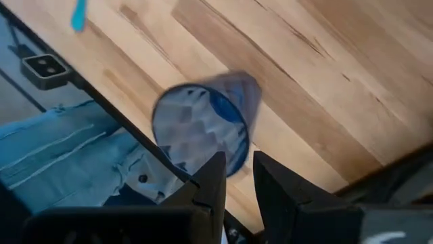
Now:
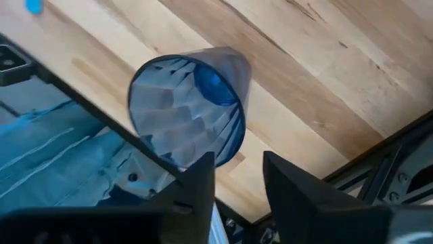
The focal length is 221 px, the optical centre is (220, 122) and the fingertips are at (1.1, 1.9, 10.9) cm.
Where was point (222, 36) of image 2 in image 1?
[236, 60]
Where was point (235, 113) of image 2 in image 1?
[242, 132]
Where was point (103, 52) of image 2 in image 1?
[130, 65]
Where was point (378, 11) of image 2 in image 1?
[379, 51]
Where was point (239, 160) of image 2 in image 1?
[245, 173]
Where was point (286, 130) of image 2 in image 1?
[290, 149]
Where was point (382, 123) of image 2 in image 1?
[381, 151]
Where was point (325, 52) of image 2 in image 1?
[329, 83]
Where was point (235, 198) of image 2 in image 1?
[239, 208]
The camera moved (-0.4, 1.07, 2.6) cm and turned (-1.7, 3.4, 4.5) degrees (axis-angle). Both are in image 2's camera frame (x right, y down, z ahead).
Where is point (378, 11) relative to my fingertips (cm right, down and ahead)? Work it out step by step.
Match in image 1: (379, 51)
Lens distortion: small
Without the rotation = (379, 51) rotated by (1.7, -3.4, -4.5) degrees = (355, 35)
Parallax in y = 35 − 11 = 24 px
Pixels from centre = 35 − 122 = -87 px
Depth = (focal length × move down − pixels from centre × move ahead) / parallax = (221 × 1.07 − (-87) × 2.6) / 24 = (236.47 − (-226.2)) / 24 = 462.67 / 24 = 19.3 cm
Right of the camera ≈ 14.0 cm
Down from the camera ≈ -9.8 cm
Offset = (right, down, depth) − fingertips = (14.0, -9.8, 19.3) − (1.1, 1.9, 10.9) = (12.9, -11.7, 8.4) cm
Is that point where the fingertips would close? no
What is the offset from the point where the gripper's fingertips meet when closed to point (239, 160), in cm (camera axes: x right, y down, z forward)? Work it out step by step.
Match in image 1: (245, 173)
Lens distortion: small
Without the rotation = (245, 173) rotated by (1.7, -3.4, -4.5) degrees = (235, 164)
Parallax in x = 235 − 239 = -4 px, too small to triangulate
Depth by eye ≈ 30.5 cm
Right of the camera = (x − centre x) × depth / focal length = (239 − 220) × 30.5 / 221 = 2.6 cm
Down from the camera = (y − centre y) × depth / focal length = (160 − 122) × 30.5 / 221 = 5.2 cm
Offset = (right, down, depth) − fingertips = (2.6, 5.2, 30.5) − (1.1, 1.9, 10.9) = (1.5, 3.3, 19.6) cm
Is that point where the fingertips would close? no
